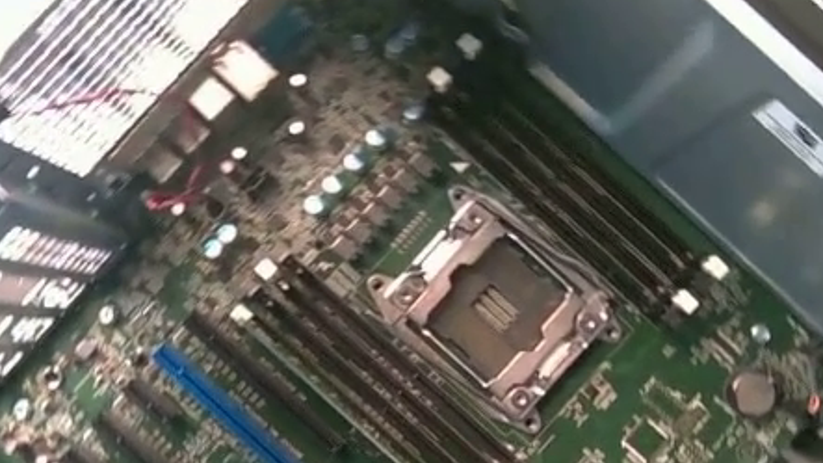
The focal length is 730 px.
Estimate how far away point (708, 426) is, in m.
0.342
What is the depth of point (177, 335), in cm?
33.9
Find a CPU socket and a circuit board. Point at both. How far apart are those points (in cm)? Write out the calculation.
CPU socket: at (504, 311), depth ≈ 34.1 cm
Circuit board: at (339, 205), depth ≈ 34.1 cm
Offset across the image ≈ 9.1 cm
Depth offset = 34.1 - 34.1 = 0.0 cm
Distance = √(offset across the image² + depth offset²) = √(9.1² + 0.0²) = 9.1 cm
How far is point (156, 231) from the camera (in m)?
0.341
